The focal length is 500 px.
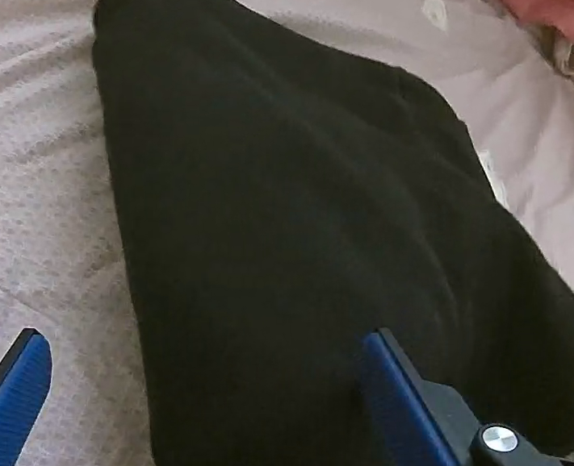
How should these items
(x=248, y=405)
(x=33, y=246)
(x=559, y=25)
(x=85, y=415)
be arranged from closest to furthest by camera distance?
(x=248, y=405)
(x=85, y=415)
(x=33, y=246)
(x=559, y=25)

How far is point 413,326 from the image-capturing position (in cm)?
15.0

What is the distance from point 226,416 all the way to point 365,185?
9.2 centimetres

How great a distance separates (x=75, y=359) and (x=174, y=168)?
0.240 ft

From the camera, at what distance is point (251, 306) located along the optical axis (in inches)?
5.17

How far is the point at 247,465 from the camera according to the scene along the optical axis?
4.53 inches

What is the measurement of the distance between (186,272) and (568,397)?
16.5 cm

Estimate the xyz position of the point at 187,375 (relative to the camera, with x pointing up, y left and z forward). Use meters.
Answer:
(-0.038, 0.025, 0.125)

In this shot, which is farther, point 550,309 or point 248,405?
point 550,309

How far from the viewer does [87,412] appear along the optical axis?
14.6 centimetres

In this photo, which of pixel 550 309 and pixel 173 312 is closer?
pixel 173 312

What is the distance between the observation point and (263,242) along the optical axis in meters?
0.142

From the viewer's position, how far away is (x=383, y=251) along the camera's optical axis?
0.159 meters

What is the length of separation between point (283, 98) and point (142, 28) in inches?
2.70

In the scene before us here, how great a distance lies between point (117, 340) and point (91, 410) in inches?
1.10

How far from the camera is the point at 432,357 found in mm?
151

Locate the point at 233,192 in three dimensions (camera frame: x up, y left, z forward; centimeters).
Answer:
(1.2, 1.6, 14.8)

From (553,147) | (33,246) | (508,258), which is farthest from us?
(553,147)

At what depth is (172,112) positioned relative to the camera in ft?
0.531

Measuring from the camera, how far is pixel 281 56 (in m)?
0.206

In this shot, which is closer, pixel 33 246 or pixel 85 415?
pixel 85 415

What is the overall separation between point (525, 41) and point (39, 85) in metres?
0.519

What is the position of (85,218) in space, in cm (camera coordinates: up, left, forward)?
(0.5, 7.9, 18.5)
